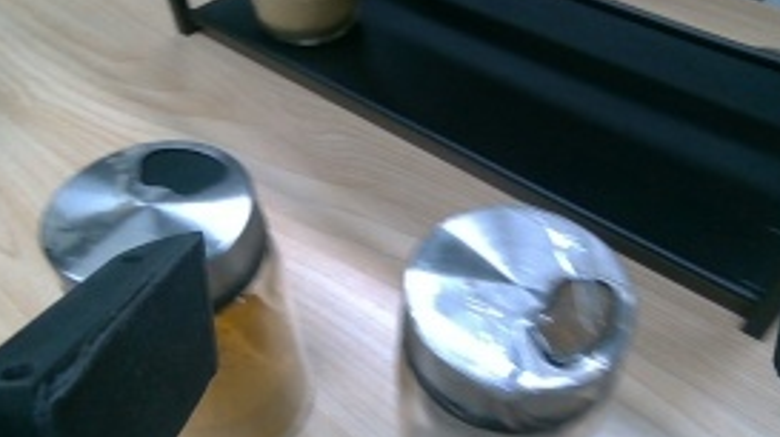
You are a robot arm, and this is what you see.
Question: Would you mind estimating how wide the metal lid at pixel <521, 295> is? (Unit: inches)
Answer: approx. 2.0 in

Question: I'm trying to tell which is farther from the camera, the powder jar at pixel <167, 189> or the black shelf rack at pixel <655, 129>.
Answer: the black shelf rack

